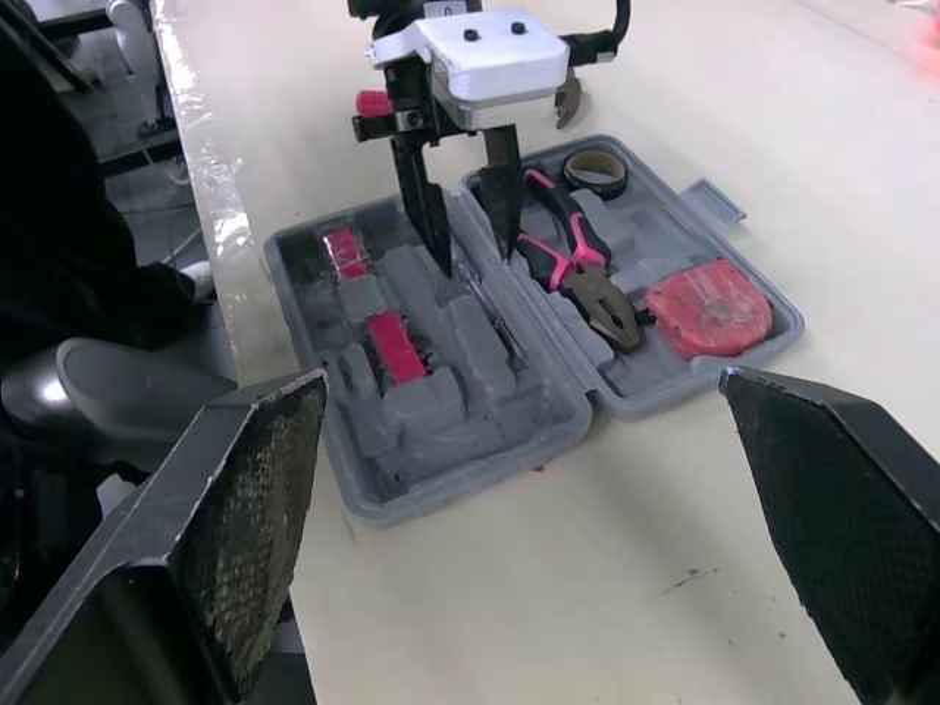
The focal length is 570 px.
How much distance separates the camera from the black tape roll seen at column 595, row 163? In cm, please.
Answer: Approx. 37.8 centimeters
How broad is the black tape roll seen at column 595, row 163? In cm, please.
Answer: Approx. 4.2 centimeters
